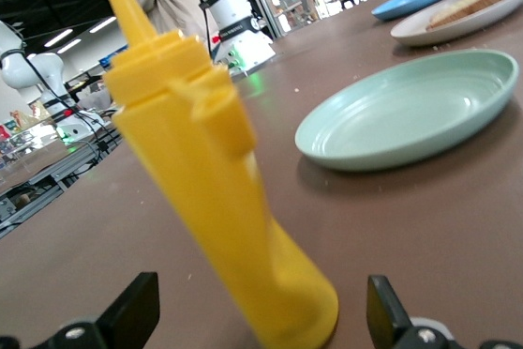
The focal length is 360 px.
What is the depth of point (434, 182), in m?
0.239
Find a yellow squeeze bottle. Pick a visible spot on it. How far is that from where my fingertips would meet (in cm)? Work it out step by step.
Where the fingertips would meet: at (266, 282), depth ≈ 16.4 cm
Yellow squeeze bottle: at (222, 196), depth ≈ 12.2 cm
Forward = object depth − fingertip depth = 12.2 − 16.4 = -4.2 cm
Right of the fingertips ≈ -1.2 cm
Down from the fingertips ≈ -4.4 cm
Distance = √(forward² + right² + down²) = √((-4.2)² + (-1.2)² + (-4.4)²) = 6.2 cm
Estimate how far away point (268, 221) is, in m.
0.137
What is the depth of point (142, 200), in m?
0.472
